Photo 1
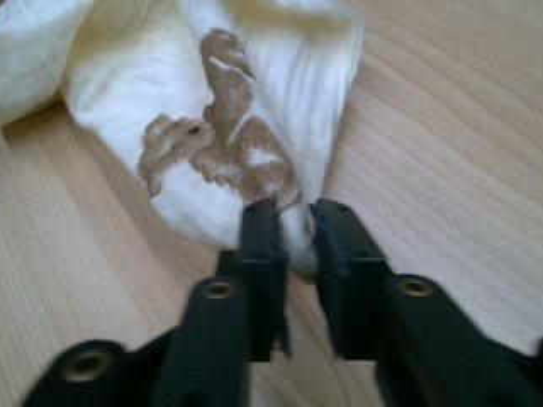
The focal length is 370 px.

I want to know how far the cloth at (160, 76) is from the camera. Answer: 149mm
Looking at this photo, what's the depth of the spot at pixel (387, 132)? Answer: 158mm
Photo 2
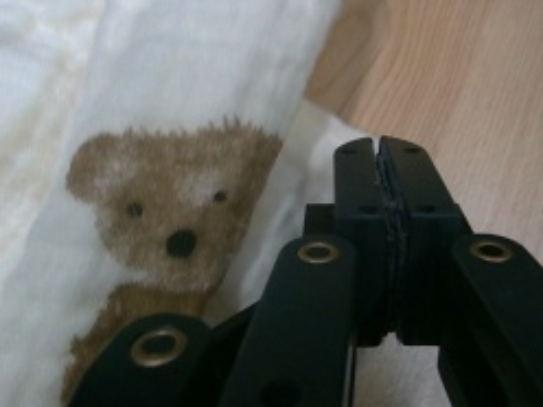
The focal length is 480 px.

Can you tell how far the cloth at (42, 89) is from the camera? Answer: 124mm
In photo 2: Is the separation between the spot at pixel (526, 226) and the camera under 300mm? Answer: yes
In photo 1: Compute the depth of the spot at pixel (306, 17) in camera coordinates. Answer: 153mm
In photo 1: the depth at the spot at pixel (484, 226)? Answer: 135mm
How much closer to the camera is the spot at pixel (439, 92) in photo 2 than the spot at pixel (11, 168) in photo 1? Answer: 45mm
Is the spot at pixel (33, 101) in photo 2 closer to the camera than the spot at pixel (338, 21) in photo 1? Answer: yes
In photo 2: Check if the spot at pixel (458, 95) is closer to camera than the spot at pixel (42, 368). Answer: no
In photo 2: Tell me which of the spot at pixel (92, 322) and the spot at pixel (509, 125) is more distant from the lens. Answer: the spot at pixel (509, 125)
